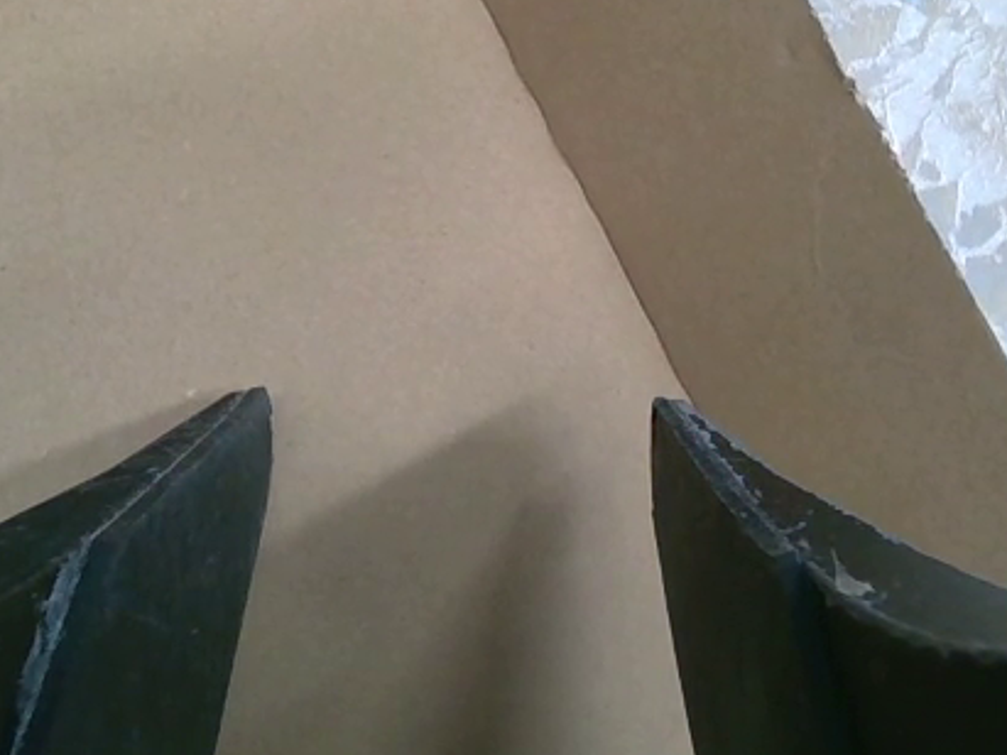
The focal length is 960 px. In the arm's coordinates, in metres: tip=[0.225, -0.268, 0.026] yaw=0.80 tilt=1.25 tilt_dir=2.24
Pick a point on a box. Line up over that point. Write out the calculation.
Box: at (177, 55)
Where the gripper would land: (424, 443)
Offset right in the image ≈ -0.049 m
Offset up in the image ≈ 0.064 m
Image right, in the arm's axes = (cos(yaw), sin(yaw)) = (cos(0.80), sin(0.80)) = (0.697, 0.717)
Image up, in the arm's axes = (-sin(yaw), cos(yaw)) = (-0.717, 0.697)
Move = offset right * image right + offset up * image up = -0.049 * (0.697, 0.717) + 0.064 * (-0.717, 0.697) = (-0.080, 0.009) m
Goal = tip + move = (0.225, -0.268) + (-0.080, 0.009) = (0.145, -0.259) m
Distance to move = sqrt((-0.080)^2 + 0.009^2) = 0.081 m
Lined up already (within 0.02 m)? 0.081 >= 0.02, so no
